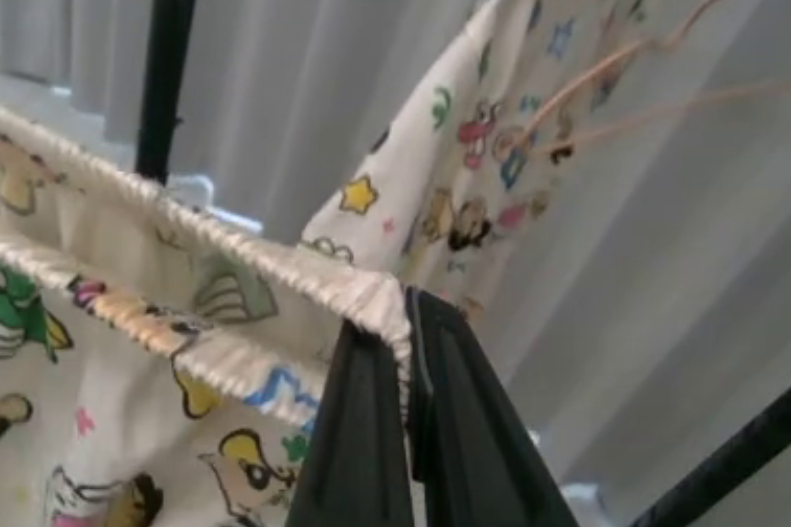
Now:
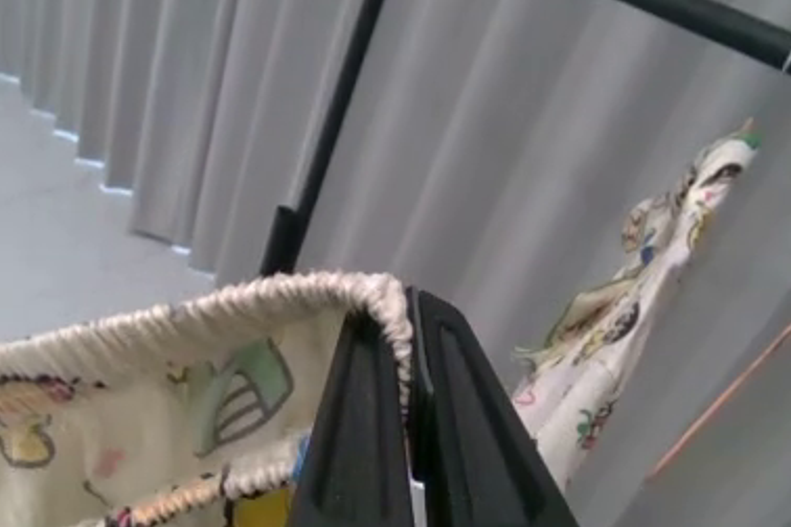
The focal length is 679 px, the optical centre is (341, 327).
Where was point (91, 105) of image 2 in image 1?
out of view
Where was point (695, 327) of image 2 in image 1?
[620, 115]
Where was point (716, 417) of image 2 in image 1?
[640, 209]
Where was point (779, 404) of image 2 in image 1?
[702, 188]
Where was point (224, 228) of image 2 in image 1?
[108, 59]
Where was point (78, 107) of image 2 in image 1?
out of view
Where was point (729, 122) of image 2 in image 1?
out of view
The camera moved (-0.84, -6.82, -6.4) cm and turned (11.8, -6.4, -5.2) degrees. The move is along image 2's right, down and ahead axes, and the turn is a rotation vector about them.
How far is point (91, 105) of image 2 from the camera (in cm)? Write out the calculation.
In image 1: out of view, so can't triangulate
Estimated depth ~ 225.9 cm
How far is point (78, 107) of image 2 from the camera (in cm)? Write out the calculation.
In image 1: out of view, so can't triangulate
Estimated depth ~ 234.2 cm
